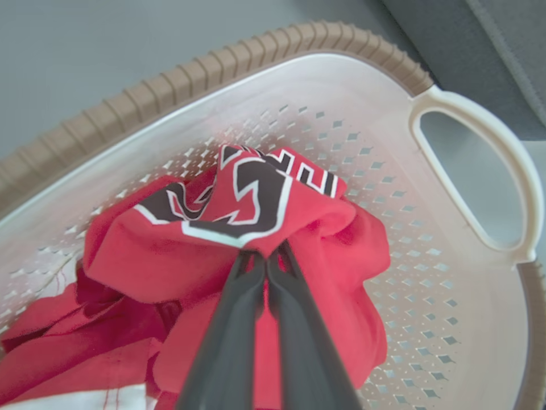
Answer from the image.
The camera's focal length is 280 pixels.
**Question:** I'd like the distance from the camera to the point at (454,16). Answer in cm.
**Answer:** Roughly 23.4 centimeters.

**Question:** Depth of the point at (71,300) from the viewer (cm)?
**Answer:** Approximately 14.9 centimeters.

**Question:** So how much further back is the point at (32,103) than the point at (24,210), then (cm)?
**Answer:** About 13.6 centimeters.

**Question:** Can you measure the point at (86,31) to the point at (71,300) (cm)?
**Answer:** Straight line: 24.8 centimeters.

**Question:** Camera-to-point at (86,31) range (cm)?
**Answer:** The depth is 24.9 centimeters.

**Question:** Estimate the distance from the camera to the point at (471,39). Answer in cm.
**Answer:** About 23.8 centimeters from the camera.

**Question:** Give me the depth of the point at (529,42). Answer in cm.
**Answer:** 21.5 centimeters.

**Question:** Work out how far the point at (454,16) is from the point at (471,39). Answer in cm.
**Answer:** It's about 2.5 centimeters.

